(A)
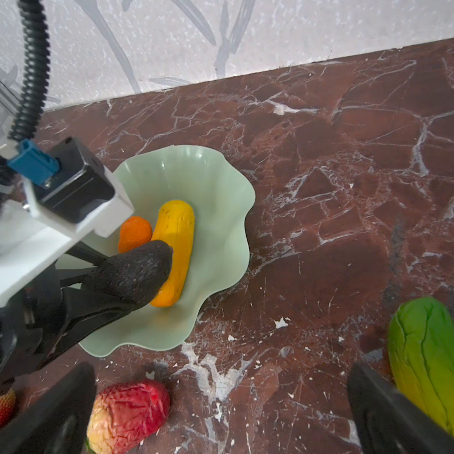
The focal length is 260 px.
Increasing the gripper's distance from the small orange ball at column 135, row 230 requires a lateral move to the right.
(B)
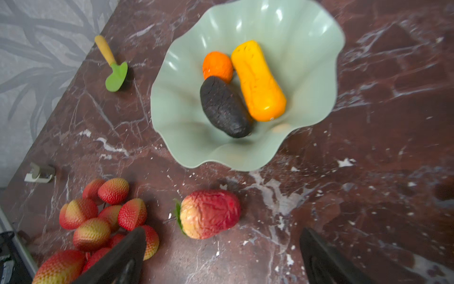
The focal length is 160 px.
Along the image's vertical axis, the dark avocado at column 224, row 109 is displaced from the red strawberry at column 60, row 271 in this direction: up.
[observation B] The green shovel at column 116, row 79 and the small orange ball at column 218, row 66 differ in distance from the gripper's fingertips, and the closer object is the small orange ball.
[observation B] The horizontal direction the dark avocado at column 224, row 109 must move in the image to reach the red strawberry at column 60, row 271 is left.
